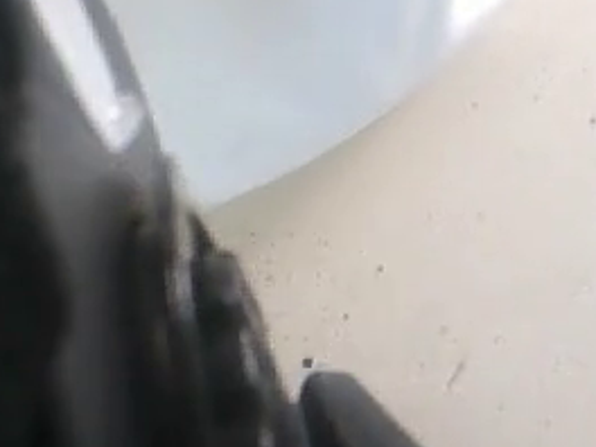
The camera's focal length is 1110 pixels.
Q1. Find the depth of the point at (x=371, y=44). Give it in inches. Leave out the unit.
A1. 16.2

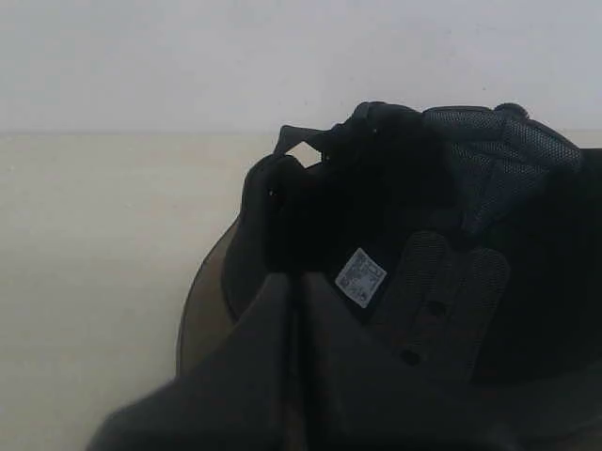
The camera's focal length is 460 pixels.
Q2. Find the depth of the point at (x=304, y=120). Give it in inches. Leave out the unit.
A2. 26.2

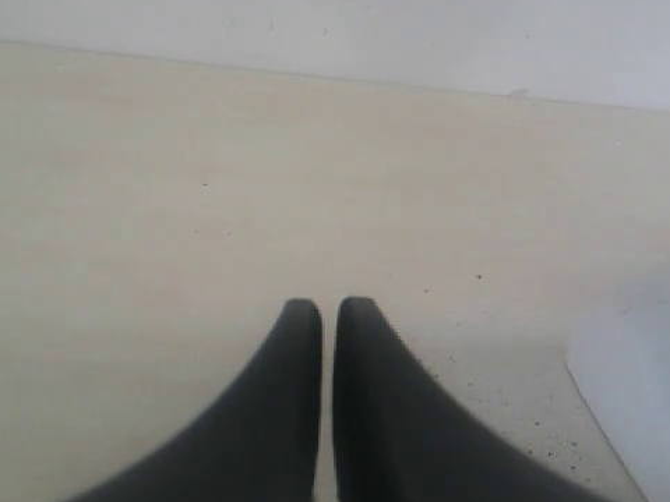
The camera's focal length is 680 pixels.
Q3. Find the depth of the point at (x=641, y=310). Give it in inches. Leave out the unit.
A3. 17.6

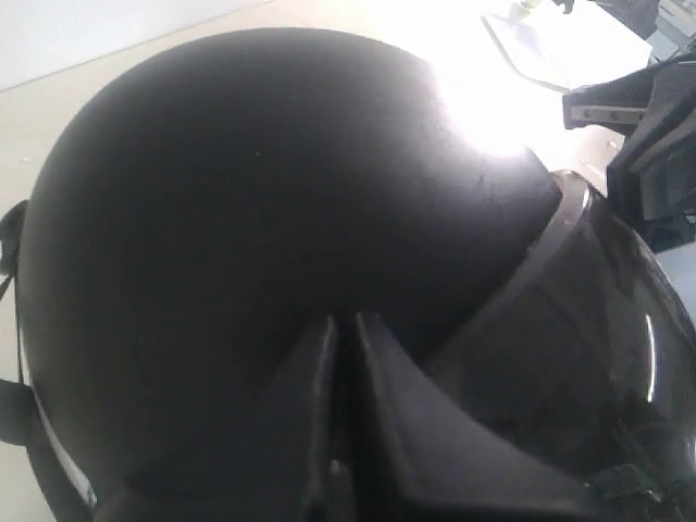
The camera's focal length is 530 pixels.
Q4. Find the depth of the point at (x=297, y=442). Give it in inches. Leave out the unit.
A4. 2.6

